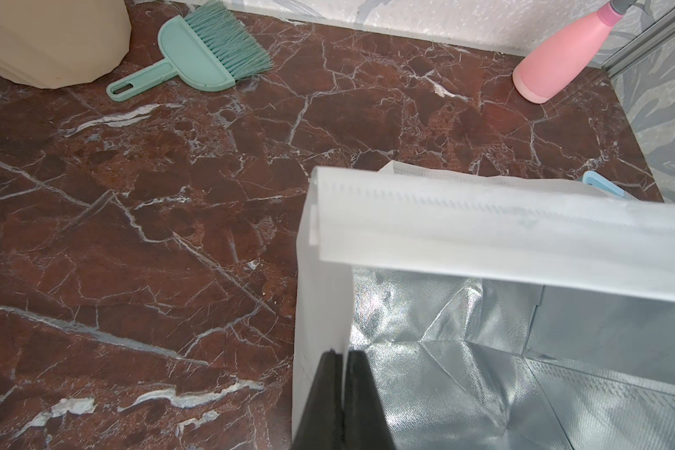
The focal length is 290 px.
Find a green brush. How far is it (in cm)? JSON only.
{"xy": [211, 52], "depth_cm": 38.7}
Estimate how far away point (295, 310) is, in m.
0.32
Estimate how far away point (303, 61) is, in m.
0.43
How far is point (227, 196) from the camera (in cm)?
34.1
